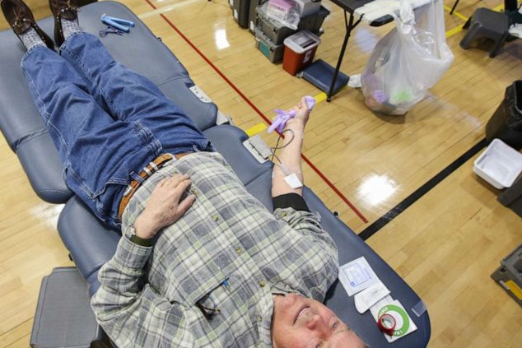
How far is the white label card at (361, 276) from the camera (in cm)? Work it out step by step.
Edges: (341, 284), (372, 268)
Actual size ≈ 13.7 cm
Size in pixels = √((372 − 341)² + (284 − 268)²) = 35 px
Focal length ≈ 370 px
Distance from the camera = focal length × actual size / size in pixels = 370 × 13.7 / 35 = 144.8 cm
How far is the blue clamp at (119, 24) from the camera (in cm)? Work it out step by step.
Edges: (100, 18), (134, 27)
Actual size ≈ 21.0 cm
Size in pixels = √((134 − 100)² + (27 − 18)²) = 35 px
Distance from the camera = focal length × actual size / size in pixels = 370 × 21.0 / 35 = 222.0 cm
